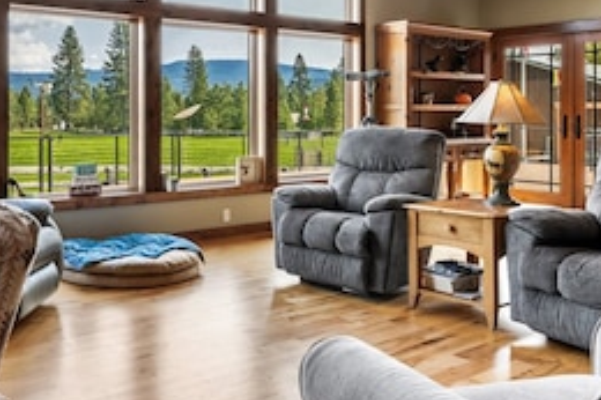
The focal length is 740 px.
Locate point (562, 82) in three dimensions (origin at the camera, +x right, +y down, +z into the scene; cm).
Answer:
(268, -128, 831)

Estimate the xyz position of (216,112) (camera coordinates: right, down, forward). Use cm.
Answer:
(-75, -78, 649)

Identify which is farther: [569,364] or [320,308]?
[320,308]

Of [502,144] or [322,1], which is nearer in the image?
[502,144]

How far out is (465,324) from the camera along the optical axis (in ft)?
13.6

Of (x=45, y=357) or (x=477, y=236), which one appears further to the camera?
(x=477, y=236)

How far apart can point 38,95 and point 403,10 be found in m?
4.26

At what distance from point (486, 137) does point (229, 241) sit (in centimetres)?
350

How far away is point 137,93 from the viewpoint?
593 centimetres

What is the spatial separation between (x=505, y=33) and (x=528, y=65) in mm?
443

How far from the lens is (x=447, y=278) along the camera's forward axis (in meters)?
4.37

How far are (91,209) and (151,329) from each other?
2.08m

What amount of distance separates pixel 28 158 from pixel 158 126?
3.79ft

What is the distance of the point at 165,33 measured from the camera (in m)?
6.02

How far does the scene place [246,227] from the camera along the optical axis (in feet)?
22.1

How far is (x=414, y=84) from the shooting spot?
7840 mm

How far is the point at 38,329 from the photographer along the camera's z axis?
12.0ft

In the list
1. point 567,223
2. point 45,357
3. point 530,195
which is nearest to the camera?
point 45,357

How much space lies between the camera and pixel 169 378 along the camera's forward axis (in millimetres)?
3136

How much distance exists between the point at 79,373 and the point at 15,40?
9.89ft

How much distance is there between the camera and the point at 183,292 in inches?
180

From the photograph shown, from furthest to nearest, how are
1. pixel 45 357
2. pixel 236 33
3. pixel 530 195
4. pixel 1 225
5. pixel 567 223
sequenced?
1. pixel 530 195
2. pixel 236 33
3. pixel 567 223
4. pixel 45 357
5. pixel 1 225

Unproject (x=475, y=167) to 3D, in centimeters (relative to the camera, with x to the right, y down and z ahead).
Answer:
(172, -37, 803)
